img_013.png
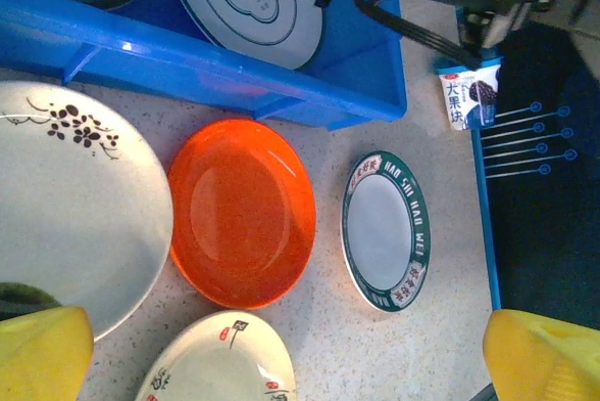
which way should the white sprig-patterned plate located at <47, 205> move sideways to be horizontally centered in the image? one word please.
right
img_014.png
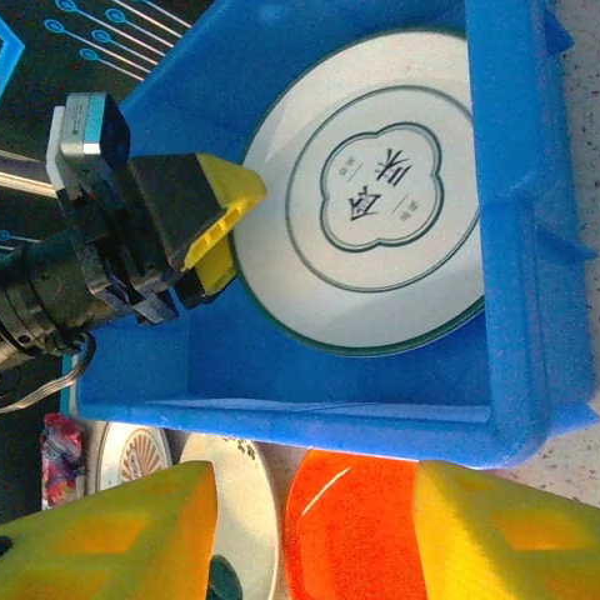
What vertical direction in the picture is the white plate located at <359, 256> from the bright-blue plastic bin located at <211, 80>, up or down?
down
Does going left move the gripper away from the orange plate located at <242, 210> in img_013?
no
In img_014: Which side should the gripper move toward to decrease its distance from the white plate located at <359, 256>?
right
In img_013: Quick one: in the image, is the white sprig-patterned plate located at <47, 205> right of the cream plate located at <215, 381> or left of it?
left
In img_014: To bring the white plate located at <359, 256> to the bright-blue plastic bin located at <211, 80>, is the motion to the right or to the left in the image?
left
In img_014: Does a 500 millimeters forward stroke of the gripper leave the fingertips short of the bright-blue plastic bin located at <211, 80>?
no
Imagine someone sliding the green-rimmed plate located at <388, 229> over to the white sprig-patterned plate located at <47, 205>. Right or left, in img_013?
left
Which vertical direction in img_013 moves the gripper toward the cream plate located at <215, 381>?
down
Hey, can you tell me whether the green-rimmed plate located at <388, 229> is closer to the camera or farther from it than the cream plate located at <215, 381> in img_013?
farther
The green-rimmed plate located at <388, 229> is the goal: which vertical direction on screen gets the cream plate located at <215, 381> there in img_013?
up
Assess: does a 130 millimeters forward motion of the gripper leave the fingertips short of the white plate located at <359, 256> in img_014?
yes
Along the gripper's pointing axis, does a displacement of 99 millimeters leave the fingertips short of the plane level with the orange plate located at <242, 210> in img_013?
yes
